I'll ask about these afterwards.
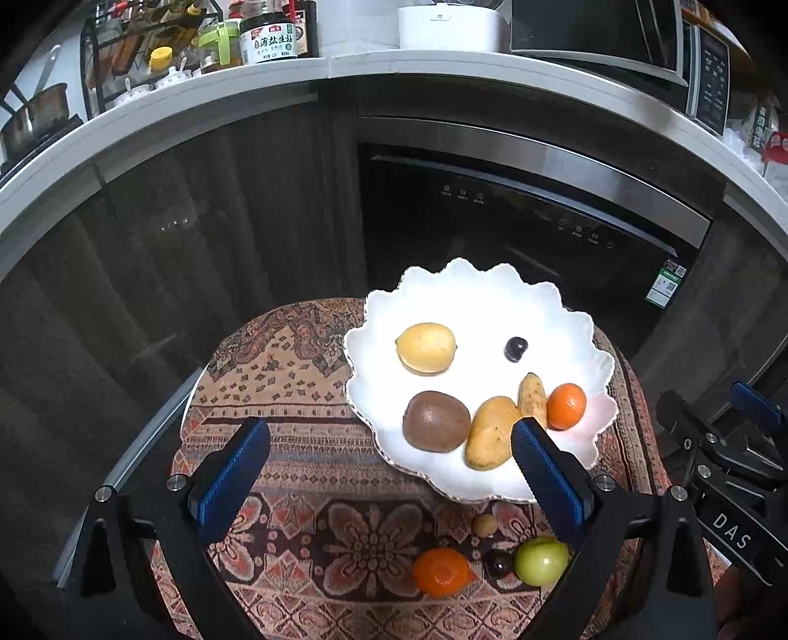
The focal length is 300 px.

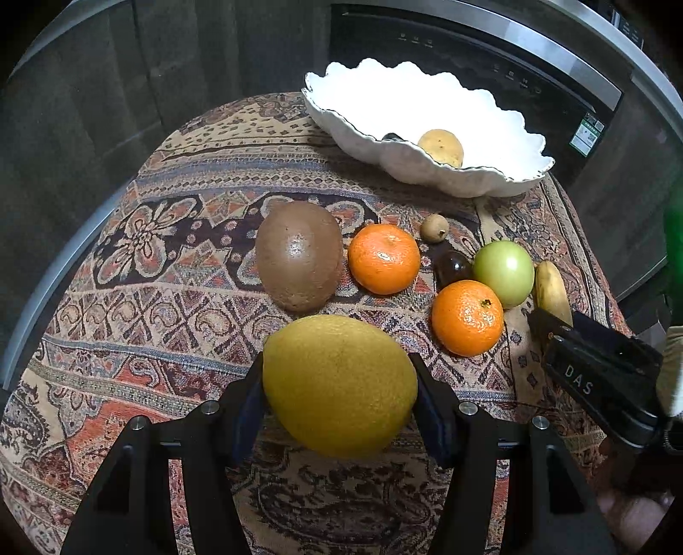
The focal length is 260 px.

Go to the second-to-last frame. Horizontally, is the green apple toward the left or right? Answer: right
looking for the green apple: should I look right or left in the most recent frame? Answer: right
